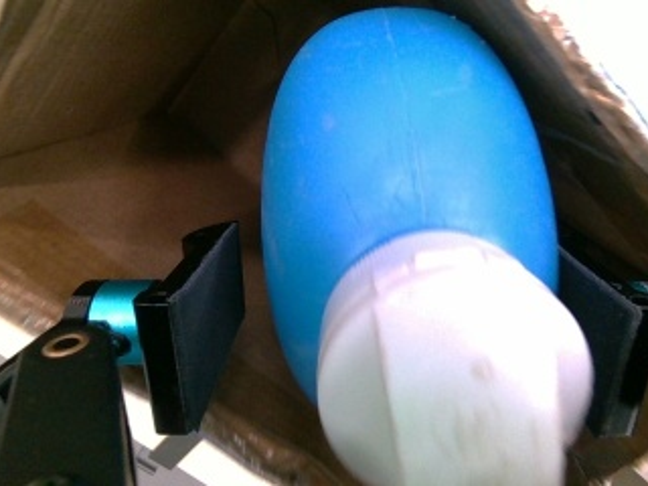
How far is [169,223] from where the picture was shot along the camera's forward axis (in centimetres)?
13.4

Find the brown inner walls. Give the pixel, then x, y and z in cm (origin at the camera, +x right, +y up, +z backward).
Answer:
[63, 112], at (-6.5, 3.3, -11.2)

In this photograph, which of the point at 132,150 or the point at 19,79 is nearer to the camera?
the point at 19,79

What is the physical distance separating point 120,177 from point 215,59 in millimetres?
107

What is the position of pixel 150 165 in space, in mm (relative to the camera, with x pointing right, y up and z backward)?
(-60, 27, -156)

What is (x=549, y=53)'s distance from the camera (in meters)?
0.067

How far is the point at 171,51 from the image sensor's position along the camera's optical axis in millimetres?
159

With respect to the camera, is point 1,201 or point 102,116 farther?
point 102,116

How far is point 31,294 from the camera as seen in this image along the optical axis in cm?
7.9

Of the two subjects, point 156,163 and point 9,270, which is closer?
point 9,270

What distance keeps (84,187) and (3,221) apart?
1.16 inches

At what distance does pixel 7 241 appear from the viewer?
8.7 cm

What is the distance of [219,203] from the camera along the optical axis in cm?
17.1

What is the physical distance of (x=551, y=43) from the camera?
0.065 metres

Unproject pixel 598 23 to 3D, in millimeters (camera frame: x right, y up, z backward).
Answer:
(136, 109, -210)

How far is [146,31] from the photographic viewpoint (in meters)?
0.125
